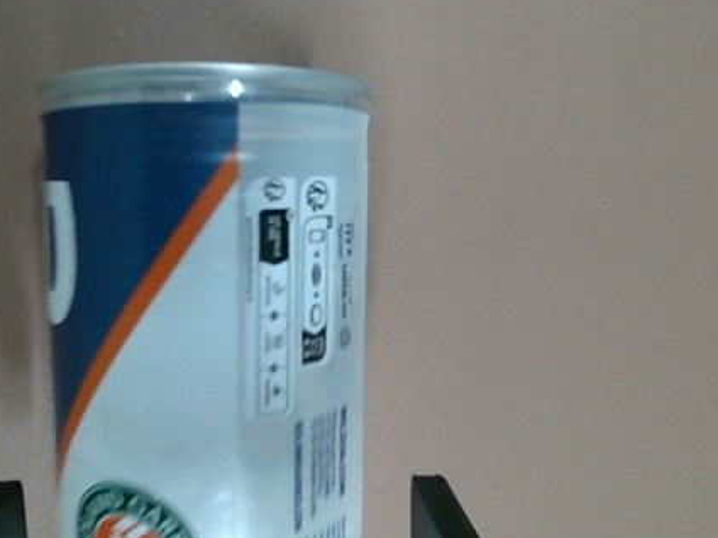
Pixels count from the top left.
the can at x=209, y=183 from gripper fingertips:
82 mm
